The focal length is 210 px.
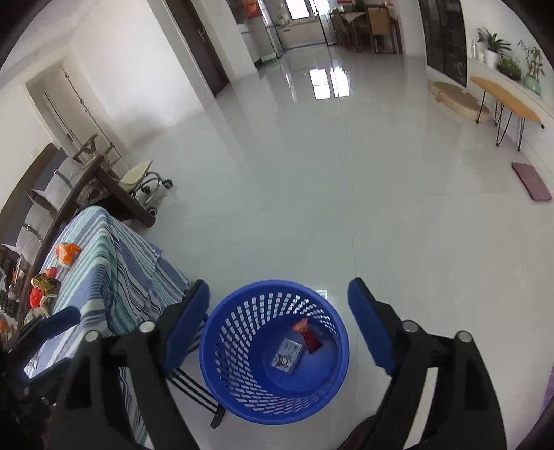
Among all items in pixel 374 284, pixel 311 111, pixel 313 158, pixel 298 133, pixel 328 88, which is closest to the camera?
pixel 374 284

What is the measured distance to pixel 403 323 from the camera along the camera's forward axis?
0.236ft

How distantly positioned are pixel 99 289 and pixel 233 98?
8.073ft

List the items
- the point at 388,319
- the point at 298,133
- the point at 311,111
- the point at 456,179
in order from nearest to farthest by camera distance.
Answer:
1. the point at 388,319
2. the point at 456,179
3. the point at 298,133
4. the point at 311,111

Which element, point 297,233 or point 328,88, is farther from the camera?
point 328,88

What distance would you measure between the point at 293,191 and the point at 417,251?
0.530 metres

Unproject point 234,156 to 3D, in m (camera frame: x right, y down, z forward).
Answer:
(-0.249, -0.432, 1.191)

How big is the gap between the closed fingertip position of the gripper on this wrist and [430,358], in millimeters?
96

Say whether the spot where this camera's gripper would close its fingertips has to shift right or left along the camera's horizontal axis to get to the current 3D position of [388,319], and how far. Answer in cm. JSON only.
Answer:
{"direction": "right", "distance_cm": 4.7}

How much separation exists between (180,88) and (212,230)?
2.052 meters

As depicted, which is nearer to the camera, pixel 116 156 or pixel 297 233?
pixel 297 233

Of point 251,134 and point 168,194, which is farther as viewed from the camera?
point 251,134

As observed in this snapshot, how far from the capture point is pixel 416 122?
36.56 inches

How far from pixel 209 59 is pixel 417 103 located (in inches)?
112.46

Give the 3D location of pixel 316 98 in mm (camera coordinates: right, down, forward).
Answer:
(312, -1043, 1443)

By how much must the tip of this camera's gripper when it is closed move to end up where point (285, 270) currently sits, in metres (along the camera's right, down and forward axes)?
(0.024, 0.093, 0.530)

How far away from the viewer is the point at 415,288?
0.491 meters

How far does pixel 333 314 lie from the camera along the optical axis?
0.968ft

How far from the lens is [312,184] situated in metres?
0.852

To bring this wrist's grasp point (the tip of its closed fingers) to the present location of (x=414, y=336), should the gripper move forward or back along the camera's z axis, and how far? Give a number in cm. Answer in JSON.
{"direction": "back", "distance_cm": 6.5}

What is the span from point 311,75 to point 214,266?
2300 millimetres

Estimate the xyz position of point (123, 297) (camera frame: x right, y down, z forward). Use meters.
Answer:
(-0.263, 0.118, 0.283)

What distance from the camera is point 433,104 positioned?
3.343 feet

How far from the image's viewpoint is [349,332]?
0.481m

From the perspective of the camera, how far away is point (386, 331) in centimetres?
7.0

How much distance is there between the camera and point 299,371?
0.423m

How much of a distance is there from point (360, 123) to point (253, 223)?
849 mm
